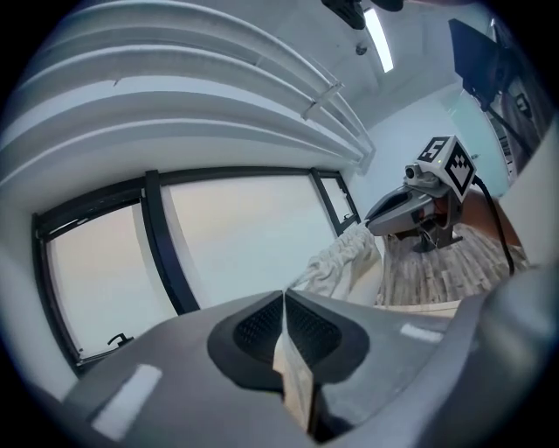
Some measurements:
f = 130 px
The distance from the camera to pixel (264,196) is 1.106 m.
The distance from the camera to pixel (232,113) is 0.677 m.
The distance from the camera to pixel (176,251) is 0.617 m.
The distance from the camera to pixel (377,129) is 2.129 m.
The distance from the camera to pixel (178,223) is 0.659 m.
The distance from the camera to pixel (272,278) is 0.937 m.
